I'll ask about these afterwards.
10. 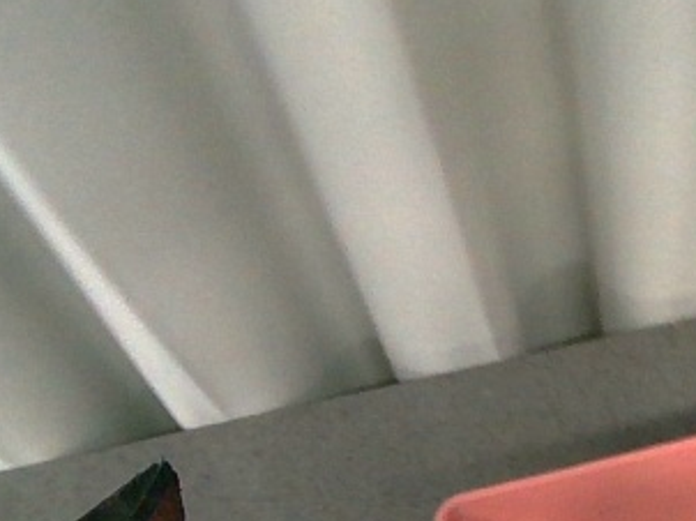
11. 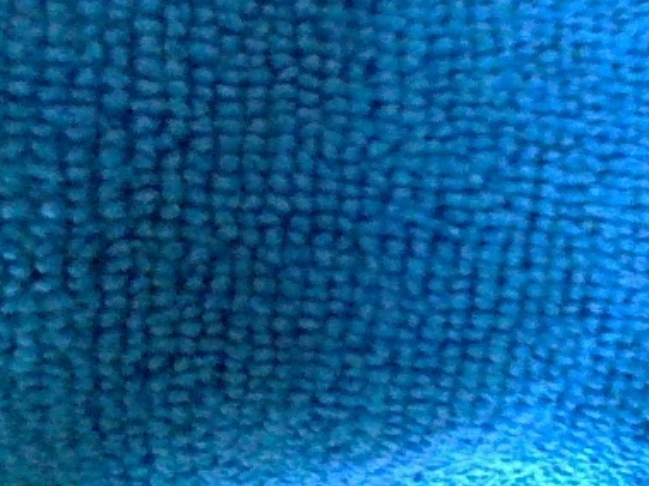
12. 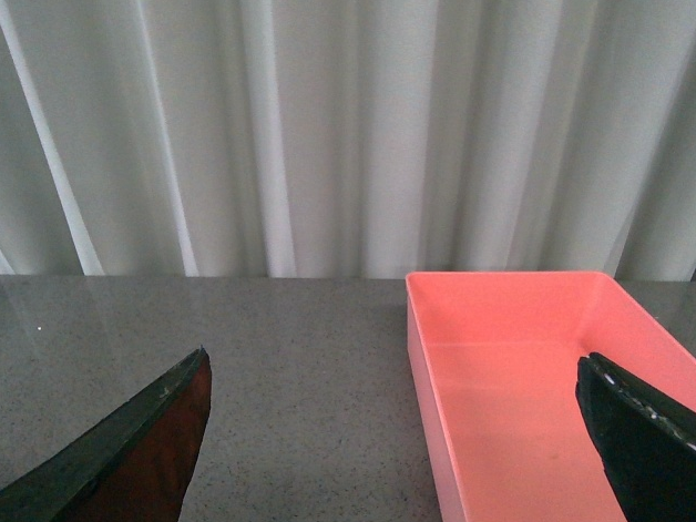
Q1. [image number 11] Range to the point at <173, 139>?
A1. About 6.1 cm.

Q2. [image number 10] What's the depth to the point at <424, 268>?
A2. Approximately 54.7 cm.

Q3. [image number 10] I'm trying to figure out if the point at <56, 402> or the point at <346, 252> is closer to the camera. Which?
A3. The point at <346, 252> is the nearer one.

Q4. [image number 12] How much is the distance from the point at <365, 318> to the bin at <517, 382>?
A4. Close to 21.4 cm.

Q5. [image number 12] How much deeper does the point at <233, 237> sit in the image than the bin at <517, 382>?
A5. 21.4 cm behind.

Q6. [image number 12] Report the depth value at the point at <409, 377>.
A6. I'd estimate 51.5 cm.

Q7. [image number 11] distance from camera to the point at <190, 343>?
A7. The camera is 6.3 cm from the point at <190, 343>.

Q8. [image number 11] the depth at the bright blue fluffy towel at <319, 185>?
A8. Depth: 6.2 cm.

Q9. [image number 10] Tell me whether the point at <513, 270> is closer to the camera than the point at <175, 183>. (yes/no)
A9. No.

